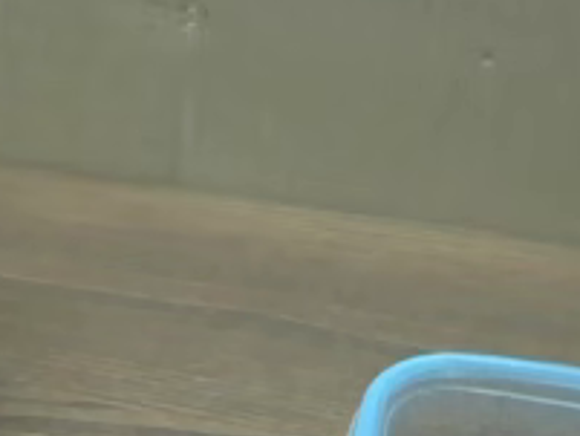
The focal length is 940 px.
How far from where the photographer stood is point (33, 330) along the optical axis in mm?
467

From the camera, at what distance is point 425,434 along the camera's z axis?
344mm

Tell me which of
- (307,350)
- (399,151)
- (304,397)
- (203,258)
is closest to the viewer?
(304,397)

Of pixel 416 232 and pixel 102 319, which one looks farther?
pixel 416 232

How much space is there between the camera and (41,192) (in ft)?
2.036

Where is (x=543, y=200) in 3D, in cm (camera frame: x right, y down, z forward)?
(16.1, -1.1, 61.0)

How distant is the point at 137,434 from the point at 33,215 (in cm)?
23.5

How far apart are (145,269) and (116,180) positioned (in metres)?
0.135

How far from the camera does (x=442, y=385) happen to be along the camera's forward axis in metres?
0.341

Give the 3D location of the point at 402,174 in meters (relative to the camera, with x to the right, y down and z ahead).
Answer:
(0.072, -0.028, 0.620)

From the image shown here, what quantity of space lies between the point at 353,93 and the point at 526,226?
142 mm

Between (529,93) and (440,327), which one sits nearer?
(440,327)

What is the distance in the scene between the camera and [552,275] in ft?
1.887

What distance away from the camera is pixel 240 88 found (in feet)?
2.021

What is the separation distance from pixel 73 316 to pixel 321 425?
0.147 meters

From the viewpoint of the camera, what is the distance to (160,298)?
510mm

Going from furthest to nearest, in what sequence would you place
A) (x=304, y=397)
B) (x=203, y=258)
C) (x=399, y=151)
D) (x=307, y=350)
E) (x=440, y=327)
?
(x=399, y=151) > (x=203, y=258) > (x=440, y=327) > (x=307, y=350) > (x=304, y=397)

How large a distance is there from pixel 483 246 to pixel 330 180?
0.108 meters

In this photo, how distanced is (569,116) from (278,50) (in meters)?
0.185

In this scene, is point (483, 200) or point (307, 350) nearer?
point (307, 350)

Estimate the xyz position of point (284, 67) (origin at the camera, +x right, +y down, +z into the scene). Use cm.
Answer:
(-0.5, -9.7, 60.6)

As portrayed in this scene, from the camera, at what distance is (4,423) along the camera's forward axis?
0.398m

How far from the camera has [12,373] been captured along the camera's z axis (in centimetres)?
43.2
